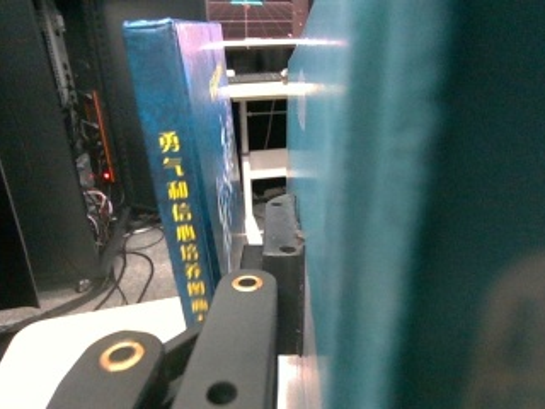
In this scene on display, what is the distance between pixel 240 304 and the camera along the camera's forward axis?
7.1 centimetres

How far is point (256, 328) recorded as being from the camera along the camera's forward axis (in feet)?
0.21

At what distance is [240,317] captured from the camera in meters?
0.07

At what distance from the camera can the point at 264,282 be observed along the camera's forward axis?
3.09 inches

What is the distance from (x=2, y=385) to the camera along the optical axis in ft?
1.11

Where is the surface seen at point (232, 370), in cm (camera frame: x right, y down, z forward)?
(-0.6, 2.5, 5.6)

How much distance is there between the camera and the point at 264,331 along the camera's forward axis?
65mm

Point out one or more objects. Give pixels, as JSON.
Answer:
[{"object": "blue book", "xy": [184, 162]}]

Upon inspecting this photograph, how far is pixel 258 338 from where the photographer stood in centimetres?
6.3

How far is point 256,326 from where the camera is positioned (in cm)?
6.6
